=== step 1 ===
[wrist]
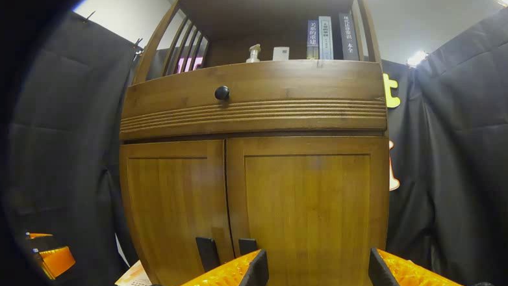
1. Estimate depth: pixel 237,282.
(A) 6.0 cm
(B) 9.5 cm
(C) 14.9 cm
(B)
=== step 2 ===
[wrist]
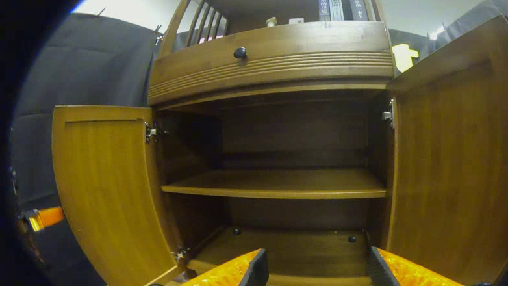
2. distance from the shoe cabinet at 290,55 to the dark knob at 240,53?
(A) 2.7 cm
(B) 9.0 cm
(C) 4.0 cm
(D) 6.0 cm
(B)
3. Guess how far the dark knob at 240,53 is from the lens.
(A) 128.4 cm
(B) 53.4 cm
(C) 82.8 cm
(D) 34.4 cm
(D)
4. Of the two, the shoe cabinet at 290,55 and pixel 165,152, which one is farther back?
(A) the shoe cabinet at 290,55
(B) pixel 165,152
(B)
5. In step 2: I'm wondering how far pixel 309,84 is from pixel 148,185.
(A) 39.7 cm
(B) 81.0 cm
(A)
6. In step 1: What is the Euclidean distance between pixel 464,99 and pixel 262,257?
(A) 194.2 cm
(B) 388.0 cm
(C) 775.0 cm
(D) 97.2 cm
(D)
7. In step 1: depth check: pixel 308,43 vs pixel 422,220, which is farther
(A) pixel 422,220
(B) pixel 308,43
(A)
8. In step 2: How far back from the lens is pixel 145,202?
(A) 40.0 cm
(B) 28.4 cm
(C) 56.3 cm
(A)
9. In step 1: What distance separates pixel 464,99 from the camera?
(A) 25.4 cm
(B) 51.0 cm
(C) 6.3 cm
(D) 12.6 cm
(B)
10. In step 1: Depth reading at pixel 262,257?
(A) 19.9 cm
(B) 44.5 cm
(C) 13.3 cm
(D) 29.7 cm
(C)
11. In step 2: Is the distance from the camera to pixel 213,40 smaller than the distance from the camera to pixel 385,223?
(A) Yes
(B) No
(B)
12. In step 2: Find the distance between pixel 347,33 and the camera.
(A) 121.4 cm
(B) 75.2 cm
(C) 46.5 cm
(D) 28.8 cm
(D)
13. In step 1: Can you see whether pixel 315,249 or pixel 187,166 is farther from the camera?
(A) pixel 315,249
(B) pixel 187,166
(B)
